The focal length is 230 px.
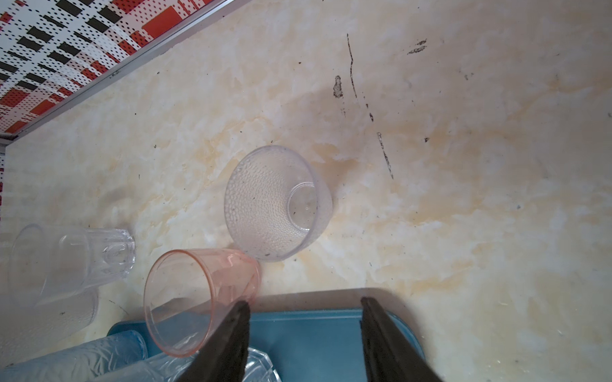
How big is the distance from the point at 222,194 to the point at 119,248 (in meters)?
0.162

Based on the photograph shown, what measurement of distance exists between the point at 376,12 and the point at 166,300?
12.62 inches

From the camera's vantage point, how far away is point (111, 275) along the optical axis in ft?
0.942

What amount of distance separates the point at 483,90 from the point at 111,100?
0.506m

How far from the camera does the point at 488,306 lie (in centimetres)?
17.0

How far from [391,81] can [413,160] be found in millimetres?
74

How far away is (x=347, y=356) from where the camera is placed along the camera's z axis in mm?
196

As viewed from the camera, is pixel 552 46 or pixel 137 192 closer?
pixel 552 46

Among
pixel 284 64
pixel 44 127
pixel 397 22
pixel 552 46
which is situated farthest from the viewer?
pixel 44 127

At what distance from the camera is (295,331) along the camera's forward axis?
0.214 m

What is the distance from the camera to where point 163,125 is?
318mm

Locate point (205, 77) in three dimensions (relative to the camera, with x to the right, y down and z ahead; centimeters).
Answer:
(-13.4, -14.2, 30.0)

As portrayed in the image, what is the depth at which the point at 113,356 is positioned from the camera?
9.79 inches

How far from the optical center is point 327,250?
0.709ft

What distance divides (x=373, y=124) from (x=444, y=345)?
17.9 cm

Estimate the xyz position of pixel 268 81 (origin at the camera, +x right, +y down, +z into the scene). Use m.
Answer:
(-0.044, -0.119, 0.263)

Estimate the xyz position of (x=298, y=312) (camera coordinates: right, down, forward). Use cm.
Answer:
(-0.6, 10.4, 20.7)

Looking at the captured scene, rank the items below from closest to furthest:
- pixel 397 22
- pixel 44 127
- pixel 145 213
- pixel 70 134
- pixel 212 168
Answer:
1. pixel 397 22
2. pixel 212 168
3. pixel 145 213
4. pixel 70 134
5. pixel 44 127

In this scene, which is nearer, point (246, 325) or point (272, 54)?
point (246, 325)

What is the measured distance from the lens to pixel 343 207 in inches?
8.49

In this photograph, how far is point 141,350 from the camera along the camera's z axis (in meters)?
0.274

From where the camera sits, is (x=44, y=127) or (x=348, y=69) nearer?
(x=348, y=69)

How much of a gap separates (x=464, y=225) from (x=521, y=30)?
15.2 cm
